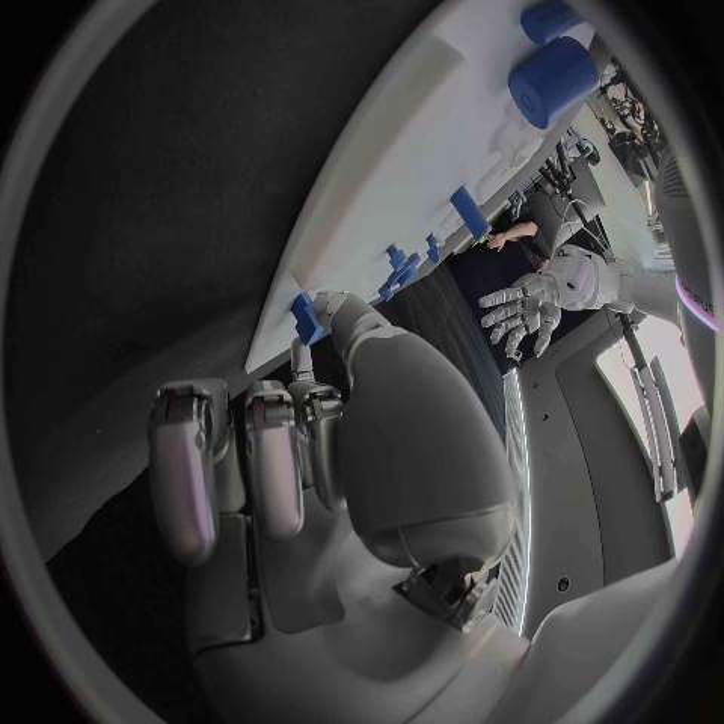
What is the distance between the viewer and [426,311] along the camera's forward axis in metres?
1.338

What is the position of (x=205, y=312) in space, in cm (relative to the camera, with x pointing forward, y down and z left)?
(8.6, -2.0, 7.7)

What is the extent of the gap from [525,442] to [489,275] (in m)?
1.616

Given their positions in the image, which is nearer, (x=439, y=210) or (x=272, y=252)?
(x=272, y=252)

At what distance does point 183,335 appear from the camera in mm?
83

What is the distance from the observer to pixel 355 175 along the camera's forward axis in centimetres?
6.5

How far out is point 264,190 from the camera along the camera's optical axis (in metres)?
0.062

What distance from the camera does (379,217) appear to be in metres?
0.094

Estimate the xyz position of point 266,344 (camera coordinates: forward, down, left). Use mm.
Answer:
(162, -11, 76)

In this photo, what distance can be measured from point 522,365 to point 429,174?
135.24 inches

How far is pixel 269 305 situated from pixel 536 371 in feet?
10.759

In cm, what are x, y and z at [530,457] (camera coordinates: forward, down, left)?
(146.1, 74.9, -168.6)

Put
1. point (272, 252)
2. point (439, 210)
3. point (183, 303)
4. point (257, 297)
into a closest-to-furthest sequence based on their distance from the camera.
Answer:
point (183, 303) → point (272, 252) → point (257, 297) → point (439, 210)

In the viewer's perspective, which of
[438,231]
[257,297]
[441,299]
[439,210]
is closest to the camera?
[257,297]

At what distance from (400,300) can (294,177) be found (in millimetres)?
1116

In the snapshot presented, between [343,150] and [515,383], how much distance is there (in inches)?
127.24

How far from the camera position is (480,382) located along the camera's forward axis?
1745 mm

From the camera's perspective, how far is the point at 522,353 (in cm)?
243.0

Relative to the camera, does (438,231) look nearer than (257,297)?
No

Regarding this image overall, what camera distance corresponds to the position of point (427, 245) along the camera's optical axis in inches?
12.07

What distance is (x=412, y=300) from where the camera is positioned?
1239mm

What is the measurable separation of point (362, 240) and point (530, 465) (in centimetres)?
225.1

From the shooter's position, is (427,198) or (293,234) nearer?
(293,234)
